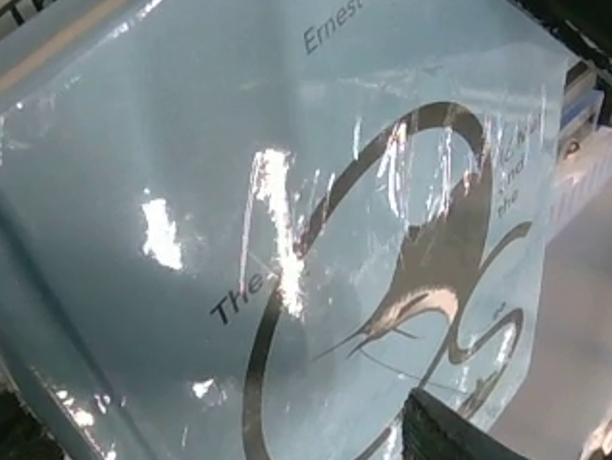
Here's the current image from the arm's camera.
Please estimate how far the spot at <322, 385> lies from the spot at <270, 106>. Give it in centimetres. Approximately 6.4 centimetres
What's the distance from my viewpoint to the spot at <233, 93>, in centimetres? Approximately 10.5 centimetres
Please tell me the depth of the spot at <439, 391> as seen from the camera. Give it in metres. Approximately 0.207 metres
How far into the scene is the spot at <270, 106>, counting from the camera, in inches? Approximately 4.4 inches
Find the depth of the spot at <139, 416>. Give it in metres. Approximately 0.109 metres
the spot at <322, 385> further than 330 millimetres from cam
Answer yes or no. No
